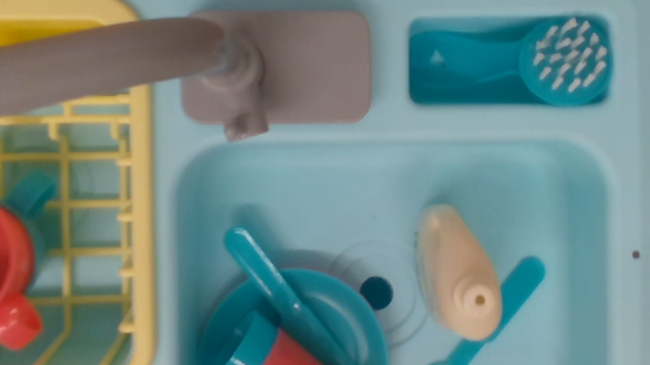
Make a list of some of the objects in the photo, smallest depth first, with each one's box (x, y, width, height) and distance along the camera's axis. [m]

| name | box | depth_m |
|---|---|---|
| beige toy bottle | [417, 204, 85, 136] | 0.356 |
| blue scrub brush | [410, 16, 203, 90] | 0.377 |

